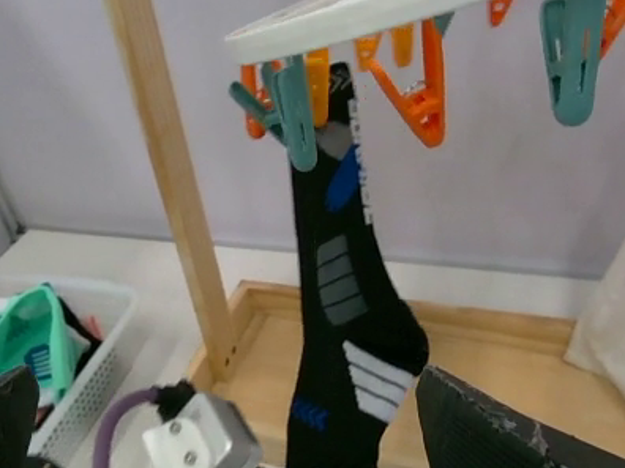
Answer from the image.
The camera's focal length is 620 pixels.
I need to line up with the teal plastic peg @ column 589, row 3. How far sideways? Answer in a sentence. -> Compared with the fingertips, the teal plastic peg @ column 589, row 3 sits off to the side by 145 millimeters to the right.
After a 100 millimeters push forward along its pointing axis, is the end effector still shy of the black sock? (Y/N) -> Y
From the tips of the fingers, how far forward along the approach axis is the teal plastic peg @ column 589, row 3? Answer in a sentence. -> The teal plastic peg @ column 589, row 3 lies ahead of the gripper tips, along the gripper axis, by 167 millimeters.
I'm aiming for the black sock: left or right from here? Answer in a sentence. -> To center on the black sock, the arm must translate right.
